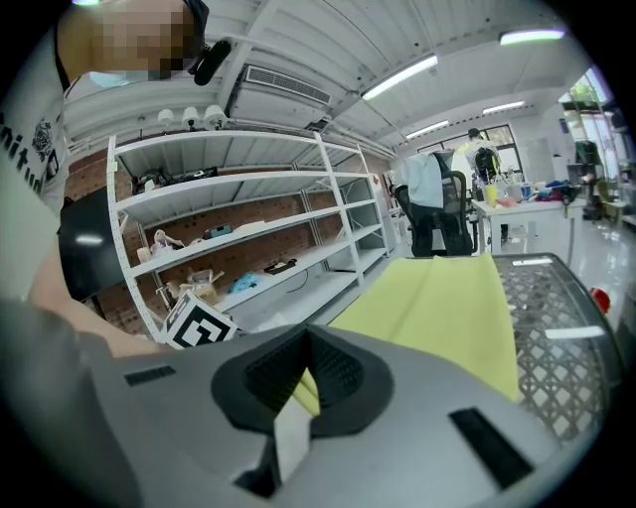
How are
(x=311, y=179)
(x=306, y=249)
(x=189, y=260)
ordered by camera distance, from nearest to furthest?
(x=189, y=260)
(x=311, y=179)
(x=306, y=249)

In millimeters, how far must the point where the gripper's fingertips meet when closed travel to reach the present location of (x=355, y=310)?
330

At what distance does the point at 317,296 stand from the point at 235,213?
4.241 feet

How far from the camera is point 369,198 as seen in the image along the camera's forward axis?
2384mm

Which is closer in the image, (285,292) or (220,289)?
(220,289)

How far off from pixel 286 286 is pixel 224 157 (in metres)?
1.61

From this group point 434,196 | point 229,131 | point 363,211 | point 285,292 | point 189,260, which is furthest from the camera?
point 363,211

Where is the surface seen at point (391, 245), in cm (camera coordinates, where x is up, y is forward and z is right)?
(15.2, 256.5, 149.5)

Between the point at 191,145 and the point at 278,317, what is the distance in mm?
1607

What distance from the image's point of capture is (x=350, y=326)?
0.34 metres

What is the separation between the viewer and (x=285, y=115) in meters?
1.64

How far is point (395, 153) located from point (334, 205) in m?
3.89

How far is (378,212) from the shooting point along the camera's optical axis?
91.16 inches

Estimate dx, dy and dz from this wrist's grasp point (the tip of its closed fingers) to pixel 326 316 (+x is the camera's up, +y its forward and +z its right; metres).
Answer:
(-0.582, 1.347, 0.174)

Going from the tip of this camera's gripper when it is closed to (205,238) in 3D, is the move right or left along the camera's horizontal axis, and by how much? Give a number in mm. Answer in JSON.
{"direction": "left", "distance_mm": 795}

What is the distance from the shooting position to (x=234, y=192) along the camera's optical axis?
1269mm

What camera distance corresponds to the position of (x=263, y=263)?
5.692 feet

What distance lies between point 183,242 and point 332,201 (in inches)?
87.59

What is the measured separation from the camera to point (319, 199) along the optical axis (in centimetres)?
232.5

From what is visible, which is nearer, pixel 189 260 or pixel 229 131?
pixel 229 131

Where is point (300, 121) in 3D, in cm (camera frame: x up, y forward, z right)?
(203.5, 185.6, -14.3)

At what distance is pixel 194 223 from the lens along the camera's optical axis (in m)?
1.27

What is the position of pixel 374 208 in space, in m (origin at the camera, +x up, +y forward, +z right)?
(0.770, 2.388, 1.095)

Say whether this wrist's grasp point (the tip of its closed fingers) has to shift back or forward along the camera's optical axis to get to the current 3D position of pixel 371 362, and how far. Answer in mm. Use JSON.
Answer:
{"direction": "back", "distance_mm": 46}

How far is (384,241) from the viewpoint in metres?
2.39

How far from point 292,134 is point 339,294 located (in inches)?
100.51

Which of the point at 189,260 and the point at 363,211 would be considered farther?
the point at 363,211
